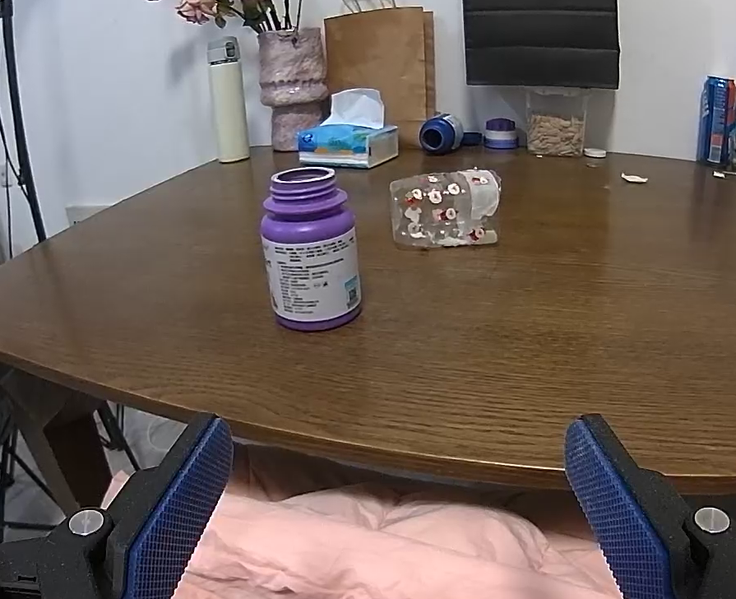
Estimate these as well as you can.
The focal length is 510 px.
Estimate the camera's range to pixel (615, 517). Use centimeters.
Around 8.0 cm.
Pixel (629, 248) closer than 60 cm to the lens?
yep
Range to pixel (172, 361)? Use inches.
Looks like 12.4 in.
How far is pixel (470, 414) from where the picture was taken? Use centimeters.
Maybe 25.2 cm.
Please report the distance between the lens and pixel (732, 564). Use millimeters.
Somewhere near 55 mm.
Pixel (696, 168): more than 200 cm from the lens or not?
nope
